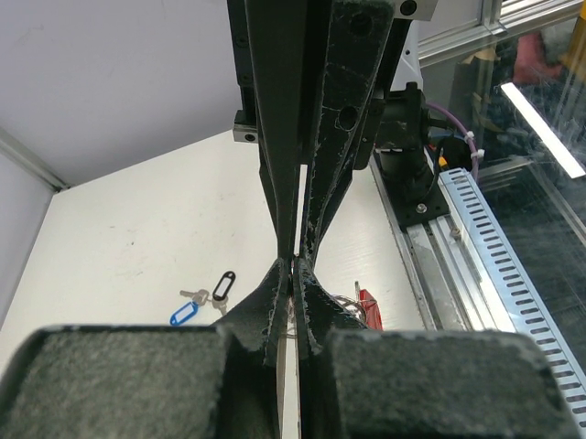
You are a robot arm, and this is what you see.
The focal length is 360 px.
**Question:** How far should the hand move laterally to line up with the blue-tagged key seen at (188, 310)? Use mm. Use signs: + is right.
**Answer:** -157

**Question:** Depth estimate for the blue-tagged key seen at (188, 310), please. Use mm.
**Answer:** 528

